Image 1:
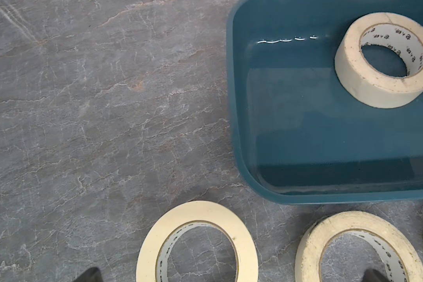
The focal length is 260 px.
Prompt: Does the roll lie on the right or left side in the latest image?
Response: right

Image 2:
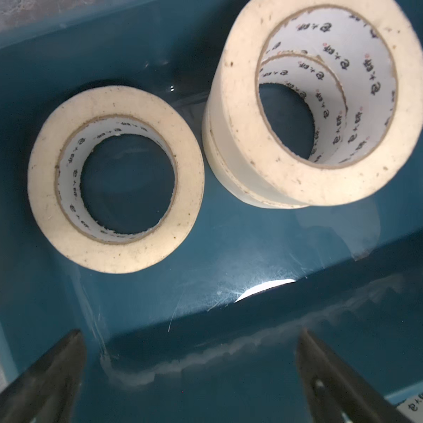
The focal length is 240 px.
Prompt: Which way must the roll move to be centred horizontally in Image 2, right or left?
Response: right

